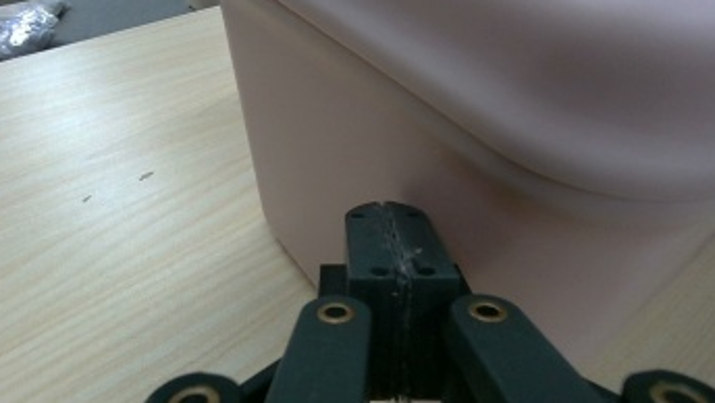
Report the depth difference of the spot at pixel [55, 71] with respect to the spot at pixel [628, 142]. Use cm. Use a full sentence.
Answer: The spot at pixel [55, 71] is farther from the camera than the spot at pixel [628, 142] by 27.3 centimeters.
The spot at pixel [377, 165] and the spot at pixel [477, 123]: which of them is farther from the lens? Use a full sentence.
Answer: Looking at the spot at pixel [377, 165] and the spot at pixel [477, 123], the one further back is the spot at pixel [377, 165].
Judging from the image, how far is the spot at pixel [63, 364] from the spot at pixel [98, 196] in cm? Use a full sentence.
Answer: distance from the spot at pixel [63, 364] to the spot at pixel [98, 196] is roughly 9.9 centimeters
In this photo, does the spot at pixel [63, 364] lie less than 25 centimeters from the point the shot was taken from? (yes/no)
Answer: yes
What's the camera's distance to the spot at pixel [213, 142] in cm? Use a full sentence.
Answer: The z-distance from the camera to the spot at pixel [213, 142] is 27.9 centimeters.
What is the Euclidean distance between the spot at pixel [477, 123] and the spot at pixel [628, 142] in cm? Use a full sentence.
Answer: As the crow flies, the spot at pixel [477, 123] to the spot at pixel [628, 142] is 2.1 centimeters.
